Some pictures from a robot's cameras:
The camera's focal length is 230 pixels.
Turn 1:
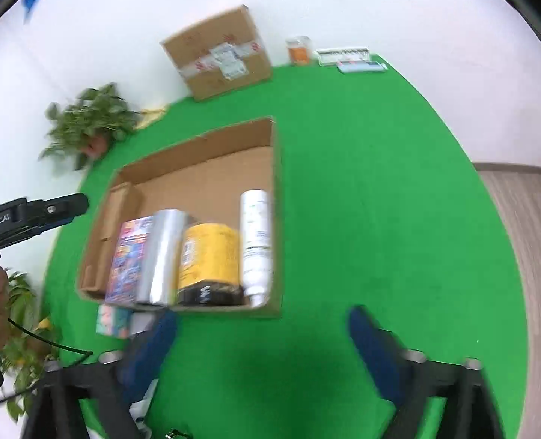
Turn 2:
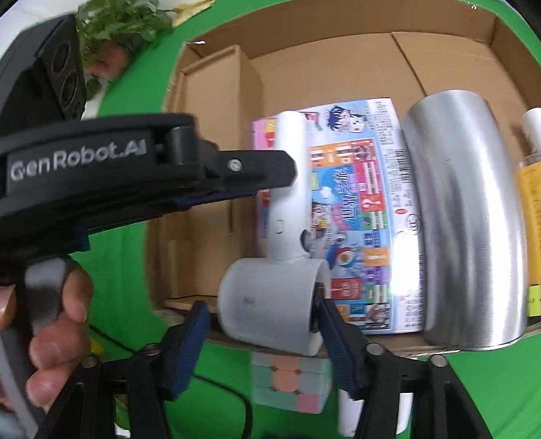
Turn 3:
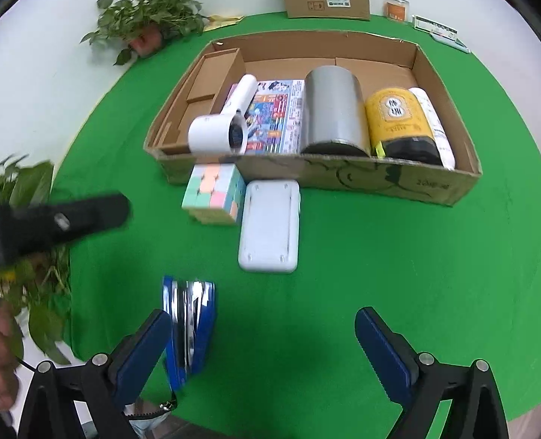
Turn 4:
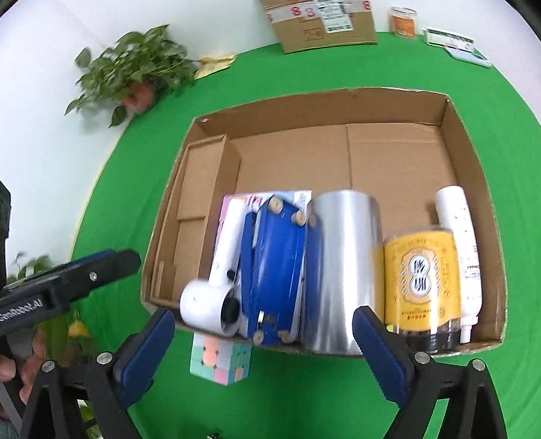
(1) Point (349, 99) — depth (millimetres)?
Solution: 254 mm
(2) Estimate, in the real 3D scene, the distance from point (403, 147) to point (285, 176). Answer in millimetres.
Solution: 160 mm
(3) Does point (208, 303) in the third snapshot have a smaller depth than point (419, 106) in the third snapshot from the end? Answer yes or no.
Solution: No
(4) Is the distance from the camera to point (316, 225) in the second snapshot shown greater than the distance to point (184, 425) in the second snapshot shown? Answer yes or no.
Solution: No
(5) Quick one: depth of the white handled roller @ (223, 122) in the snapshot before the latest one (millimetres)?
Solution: 269 mm
